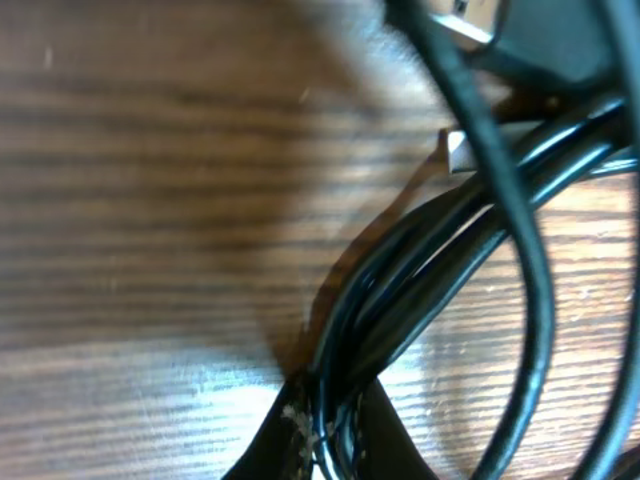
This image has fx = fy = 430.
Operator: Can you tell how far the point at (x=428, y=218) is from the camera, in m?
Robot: ~0.081m
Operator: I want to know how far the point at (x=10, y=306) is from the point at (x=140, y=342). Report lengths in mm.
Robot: ~23mm
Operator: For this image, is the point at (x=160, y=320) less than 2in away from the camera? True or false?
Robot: false
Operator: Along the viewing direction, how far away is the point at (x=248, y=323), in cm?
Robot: ~8.9cm
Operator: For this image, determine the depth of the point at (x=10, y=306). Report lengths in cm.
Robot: ~8.1cm
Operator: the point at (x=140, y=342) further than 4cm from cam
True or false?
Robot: true
